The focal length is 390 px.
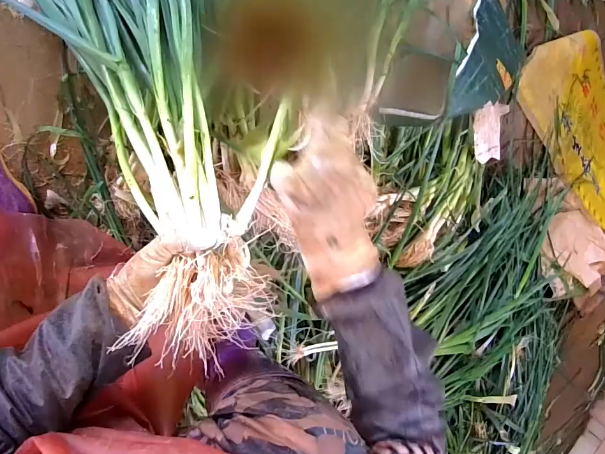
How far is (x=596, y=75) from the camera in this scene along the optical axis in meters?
0.909

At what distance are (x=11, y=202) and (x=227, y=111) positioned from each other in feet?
1.141

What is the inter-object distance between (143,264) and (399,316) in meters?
0.234

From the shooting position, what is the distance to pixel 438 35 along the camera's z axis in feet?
1.706

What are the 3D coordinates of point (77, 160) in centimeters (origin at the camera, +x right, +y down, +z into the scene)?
(-35.6, -10.7, 54.5)

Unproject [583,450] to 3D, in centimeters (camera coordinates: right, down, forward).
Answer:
(172.3, 131.7, 159.4)

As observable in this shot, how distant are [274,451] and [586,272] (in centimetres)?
102.7

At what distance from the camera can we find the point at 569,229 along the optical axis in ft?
3.105

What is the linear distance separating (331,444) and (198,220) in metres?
0.226

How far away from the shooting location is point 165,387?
1.406 feet

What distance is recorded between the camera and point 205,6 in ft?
1.529

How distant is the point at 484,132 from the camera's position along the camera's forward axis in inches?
22.29

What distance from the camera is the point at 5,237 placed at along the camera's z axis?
1.353 feet

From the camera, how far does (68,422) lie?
28.5 centimetres

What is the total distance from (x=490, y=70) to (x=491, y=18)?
0.121m

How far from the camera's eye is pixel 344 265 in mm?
338

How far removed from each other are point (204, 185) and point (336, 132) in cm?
13.5

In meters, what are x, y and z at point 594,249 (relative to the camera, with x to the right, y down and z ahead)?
(0.870, 0.067, 0.918)
